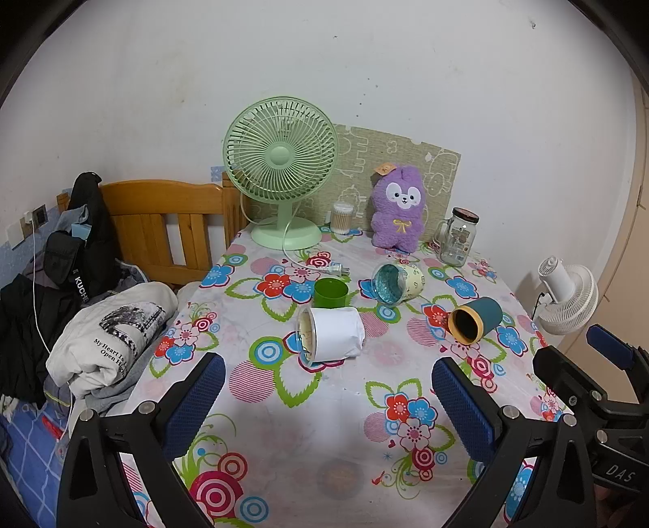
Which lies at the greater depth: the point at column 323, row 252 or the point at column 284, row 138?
the point at column 323, row 252
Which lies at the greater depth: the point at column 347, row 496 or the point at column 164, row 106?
the point at column 164, row 106
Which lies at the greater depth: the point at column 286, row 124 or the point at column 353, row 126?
the point at column 353, row 126
